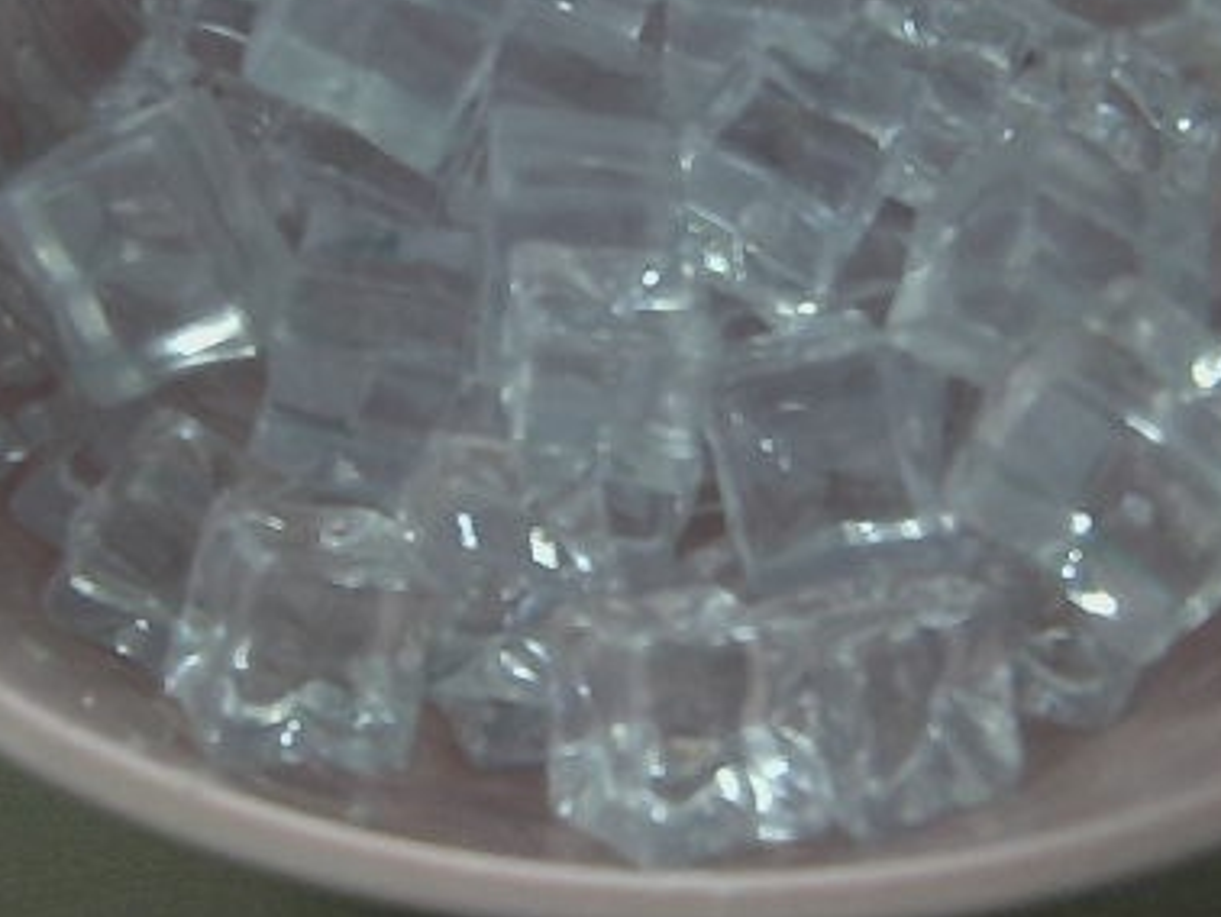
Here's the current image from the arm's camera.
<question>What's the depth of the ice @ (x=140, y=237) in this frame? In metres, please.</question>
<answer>0.160 metres.</answer>
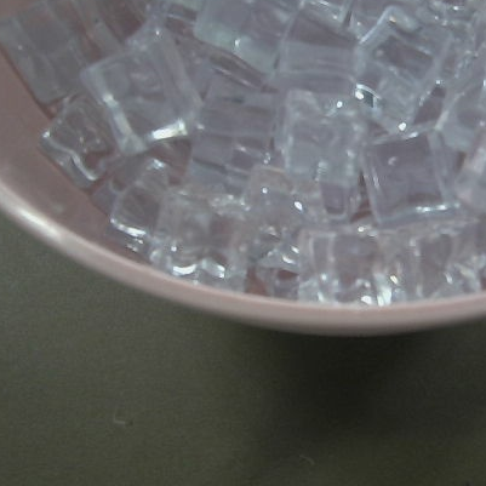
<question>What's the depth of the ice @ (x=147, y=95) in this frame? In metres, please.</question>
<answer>0.153 metres.</answer>
